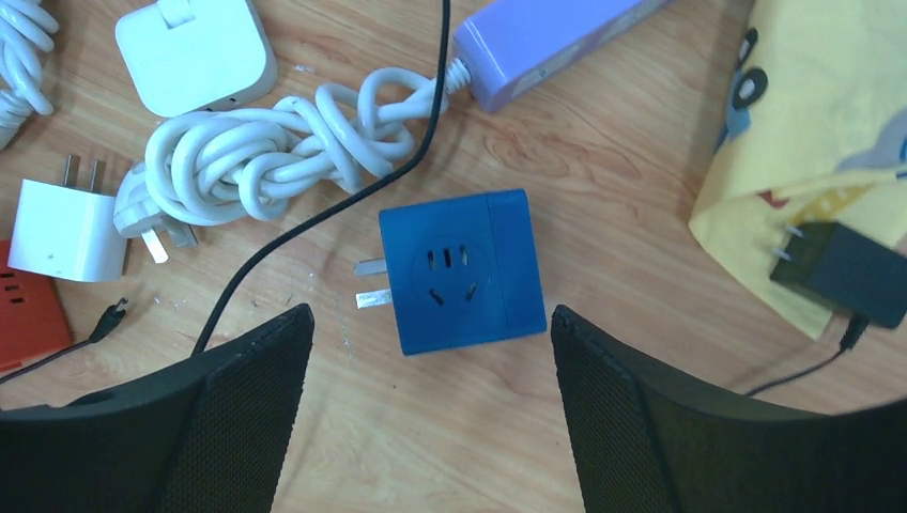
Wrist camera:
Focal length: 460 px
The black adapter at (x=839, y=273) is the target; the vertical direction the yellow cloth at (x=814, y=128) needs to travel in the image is down.
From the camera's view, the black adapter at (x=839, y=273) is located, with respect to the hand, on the right.
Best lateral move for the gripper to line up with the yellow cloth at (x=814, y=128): right.
